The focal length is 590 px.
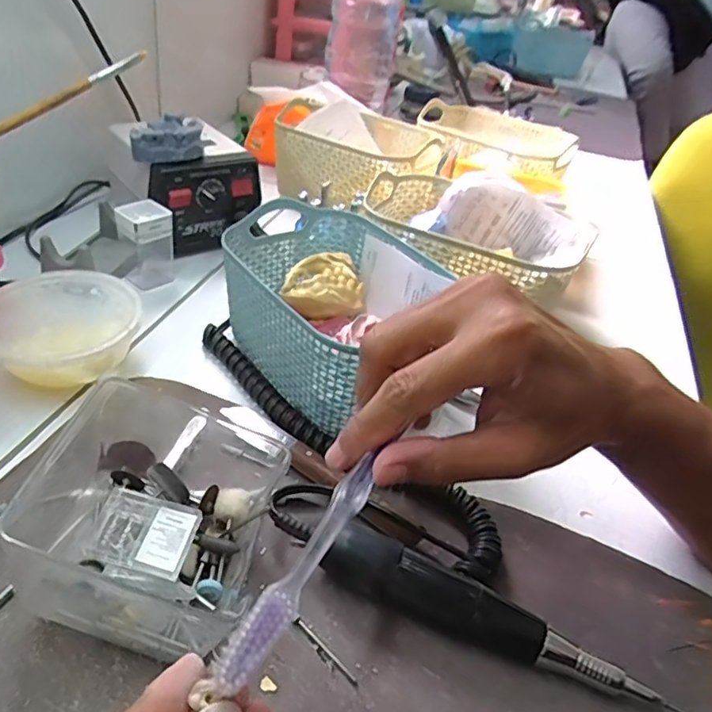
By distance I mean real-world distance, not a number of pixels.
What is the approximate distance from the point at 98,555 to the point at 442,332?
0.178 metres

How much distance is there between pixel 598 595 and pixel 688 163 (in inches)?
27.60

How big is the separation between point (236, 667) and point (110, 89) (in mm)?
587

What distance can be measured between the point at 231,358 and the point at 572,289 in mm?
361

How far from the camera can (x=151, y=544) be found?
0.252 meters

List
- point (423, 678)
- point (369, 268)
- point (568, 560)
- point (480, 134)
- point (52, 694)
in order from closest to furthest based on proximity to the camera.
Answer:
point (52, 694)
point (423, 678)
point (568, 560)
point (369, 268)
point (480, 134)

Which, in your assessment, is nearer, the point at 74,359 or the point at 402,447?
the point at 402,447

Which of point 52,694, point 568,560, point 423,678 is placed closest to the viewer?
point 52,694

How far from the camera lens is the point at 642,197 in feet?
2.790

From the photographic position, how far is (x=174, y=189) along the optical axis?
1.590 feet

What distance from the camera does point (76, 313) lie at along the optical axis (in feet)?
1.229

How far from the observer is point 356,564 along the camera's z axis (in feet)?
0.905

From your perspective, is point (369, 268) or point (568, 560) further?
point (369, 268)

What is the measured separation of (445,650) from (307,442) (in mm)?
134

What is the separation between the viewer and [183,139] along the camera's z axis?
47.7 centimetres

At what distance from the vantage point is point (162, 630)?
0.801 ft

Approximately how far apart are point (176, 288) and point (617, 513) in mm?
364

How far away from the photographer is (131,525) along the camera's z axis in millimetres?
260

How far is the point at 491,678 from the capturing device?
0.261m

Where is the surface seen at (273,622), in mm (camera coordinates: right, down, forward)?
(-27, 87, 185)

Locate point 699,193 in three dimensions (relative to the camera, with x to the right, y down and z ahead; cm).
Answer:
(45.3, -21.4, 85.6)

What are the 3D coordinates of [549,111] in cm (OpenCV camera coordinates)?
(34.6, -44.3, 114.9)

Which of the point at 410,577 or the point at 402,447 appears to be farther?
the point at 410,577
